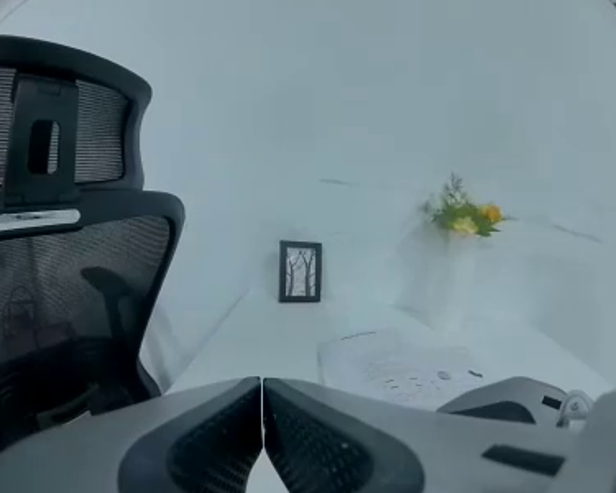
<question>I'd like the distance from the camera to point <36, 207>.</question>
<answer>14.9 cm</answer>
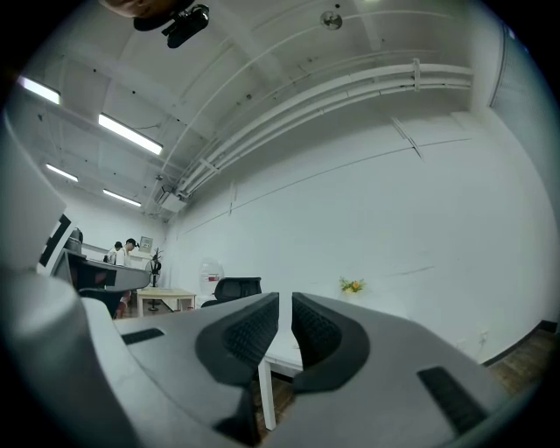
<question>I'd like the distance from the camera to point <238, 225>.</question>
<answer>187.7 cm</answer>
